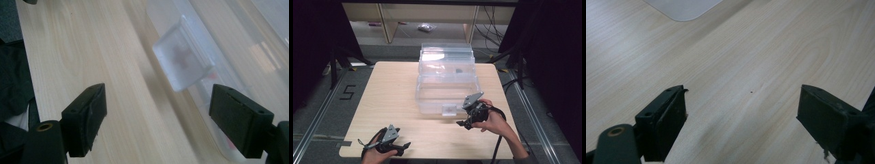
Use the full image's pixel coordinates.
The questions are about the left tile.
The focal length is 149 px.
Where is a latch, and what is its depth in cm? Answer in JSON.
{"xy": [183, 59], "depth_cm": 17.1}
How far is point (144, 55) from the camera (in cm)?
24.4
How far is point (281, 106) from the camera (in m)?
0.233
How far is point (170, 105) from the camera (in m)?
0.221
